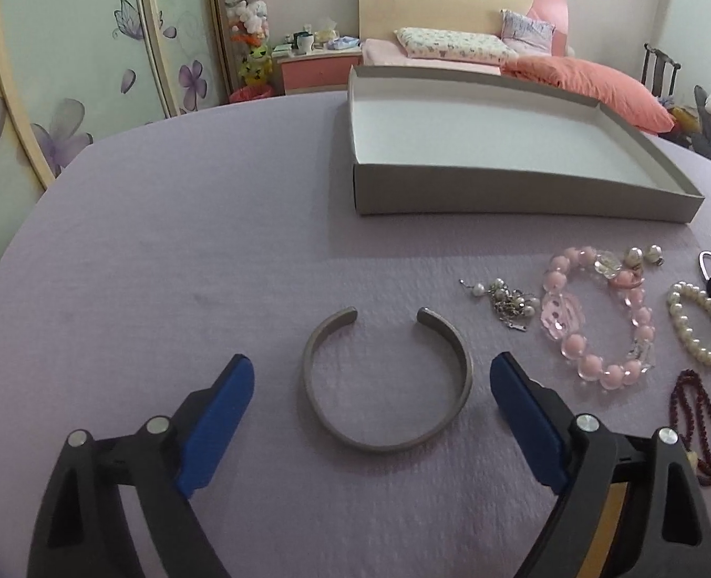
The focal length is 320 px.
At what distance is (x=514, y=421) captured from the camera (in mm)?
89

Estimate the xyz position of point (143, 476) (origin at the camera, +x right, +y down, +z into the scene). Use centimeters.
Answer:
(-4.8, 4.2, 5.2)

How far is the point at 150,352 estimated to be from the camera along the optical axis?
0.135m

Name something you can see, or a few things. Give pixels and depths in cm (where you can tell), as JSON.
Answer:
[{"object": "open cuff bracelet", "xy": [387, 379]}, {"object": "grey tray", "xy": [522, 195], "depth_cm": 16.7}]

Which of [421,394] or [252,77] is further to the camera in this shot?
[252,77]

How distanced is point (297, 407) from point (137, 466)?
0.073 m

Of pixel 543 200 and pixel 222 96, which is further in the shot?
pixel 222 96

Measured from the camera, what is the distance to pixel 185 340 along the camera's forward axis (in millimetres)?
139

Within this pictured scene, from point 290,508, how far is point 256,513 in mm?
14

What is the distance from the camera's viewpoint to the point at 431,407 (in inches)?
4.66

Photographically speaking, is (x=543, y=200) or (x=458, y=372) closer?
(x=458, y=372)

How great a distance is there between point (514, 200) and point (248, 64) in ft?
6.469

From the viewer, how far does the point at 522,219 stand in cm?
17.9

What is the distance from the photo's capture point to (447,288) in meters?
0.151

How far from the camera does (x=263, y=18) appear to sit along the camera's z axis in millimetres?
1305

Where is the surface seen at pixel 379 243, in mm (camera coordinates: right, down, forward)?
(13, -24, 170)

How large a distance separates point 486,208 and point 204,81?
1.846 metres

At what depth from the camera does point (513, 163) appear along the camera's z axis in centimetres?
21.6
